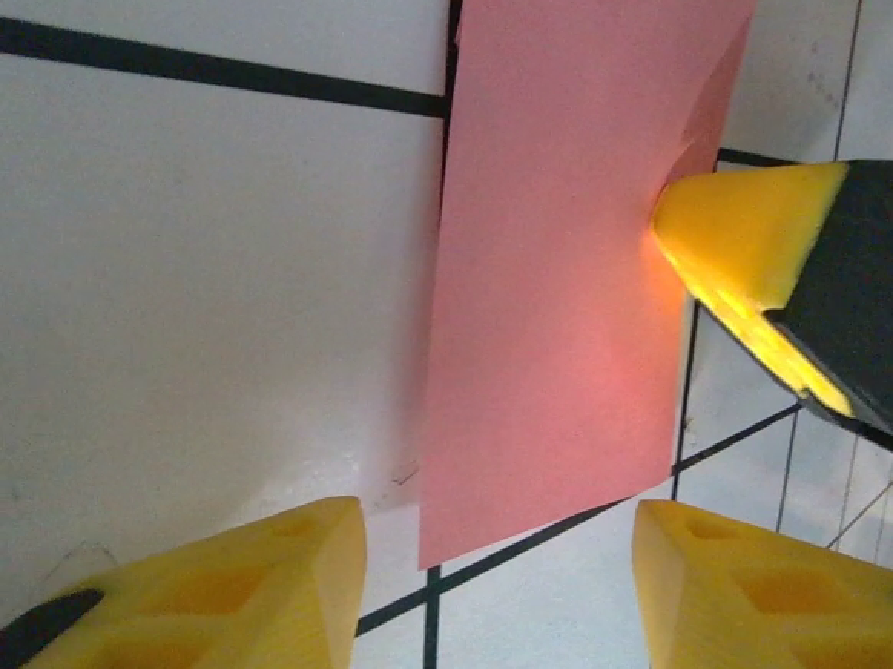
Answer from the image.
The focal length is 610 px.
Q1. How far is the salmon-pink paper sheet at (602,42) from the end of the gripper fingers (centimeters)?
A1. 10cm

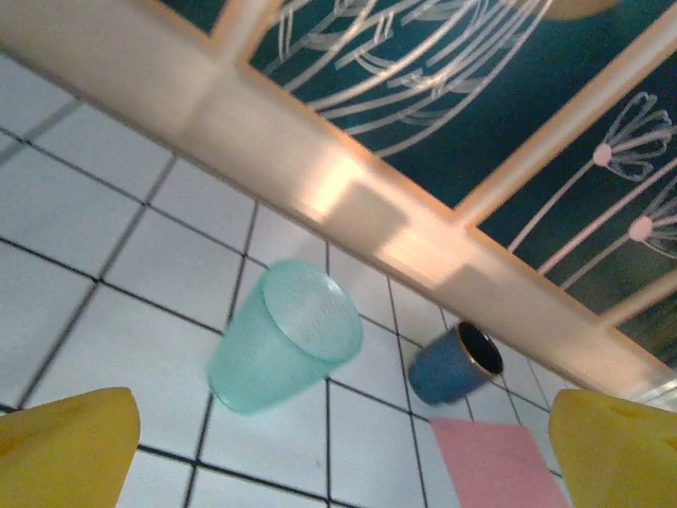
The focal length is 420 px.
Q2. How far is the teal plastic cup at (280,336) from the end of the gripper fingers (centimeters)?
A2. 14cm

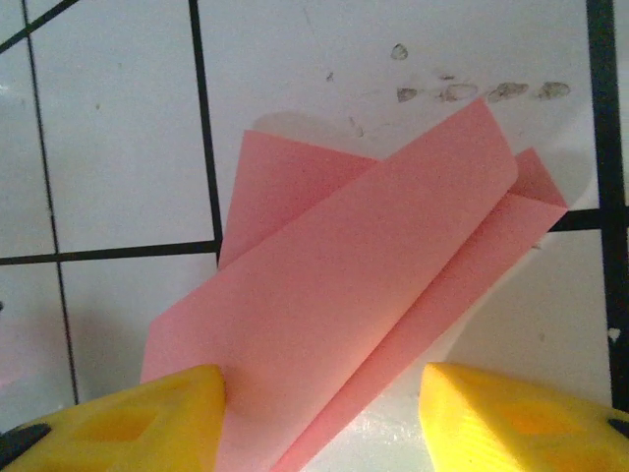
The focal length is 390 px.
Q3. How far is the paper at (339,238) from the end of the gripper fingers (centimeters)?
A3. 4cm

